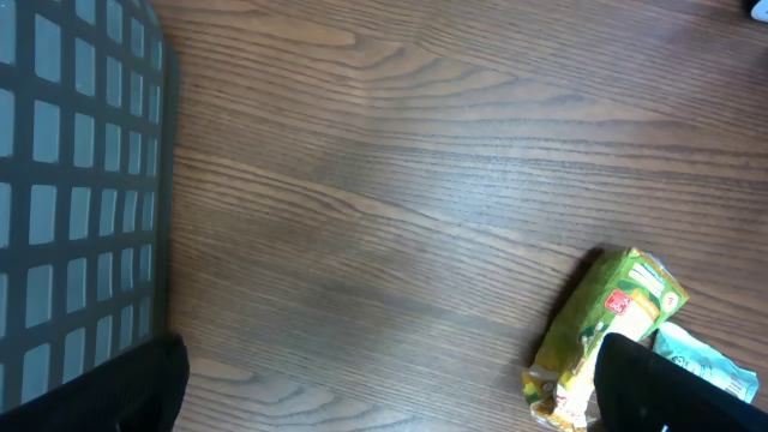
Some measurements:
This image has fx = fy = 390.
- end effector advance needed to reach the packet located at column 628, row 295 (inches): 5.7
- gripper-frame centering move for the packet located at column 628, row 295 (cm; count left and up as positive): (-16.6, -9.2)
